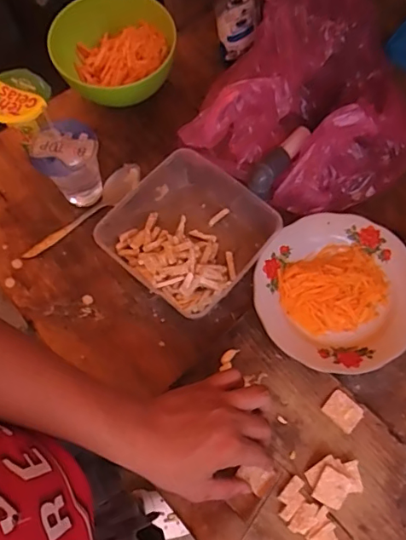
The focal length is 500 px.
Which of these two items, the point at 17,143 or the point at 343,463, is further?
the point at 17,143

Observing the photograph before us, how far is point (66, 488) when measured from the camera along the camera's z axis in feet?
1.218

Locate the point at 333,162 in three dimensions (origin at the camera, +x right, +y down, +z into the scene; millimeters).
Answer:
(150, -123, 577)

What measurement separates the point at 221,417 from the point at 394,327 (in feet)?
0.725

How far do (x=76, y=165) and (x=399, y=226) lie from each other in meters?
0.379

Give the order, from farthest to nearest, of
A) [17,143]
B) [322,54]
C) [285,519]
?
1. [17,143]
2. [322,54]
3. [285,519]

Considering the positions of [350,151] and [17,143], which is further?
[17,143]

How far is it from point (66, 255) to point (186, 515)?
32.1cm

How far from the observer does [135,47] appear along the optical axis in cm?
62.9

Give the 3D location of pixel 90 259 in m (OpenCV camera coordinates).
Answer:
(-0.132, -0.012, 0.598)

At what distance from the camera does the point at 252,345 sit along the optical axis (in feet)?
1.762

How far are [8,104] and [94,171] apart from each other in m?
0.112

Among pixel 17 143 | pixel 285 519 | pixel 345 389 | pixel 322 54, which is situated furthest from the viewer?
pixel 17 143

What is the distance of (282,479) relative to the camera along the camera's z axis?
484mm

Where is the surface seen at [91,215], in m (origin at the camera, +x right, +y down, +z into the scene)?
(-0.135, -0.066, 0.619)

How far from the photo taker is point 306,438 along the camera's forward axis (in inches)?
19.58

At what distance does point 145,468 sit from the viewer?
414 mm

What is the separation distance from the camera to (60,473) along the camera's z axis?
1.236 feet

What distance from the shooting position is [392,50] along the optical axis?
2.208 feet

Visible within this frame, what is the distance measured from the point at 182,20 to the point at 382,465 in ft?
2.014

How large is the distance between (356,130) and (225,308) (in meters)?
0.251

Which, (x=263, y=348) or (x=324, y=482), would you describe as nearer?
(x=324, y=482)

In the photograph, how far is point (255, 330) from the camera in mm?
542
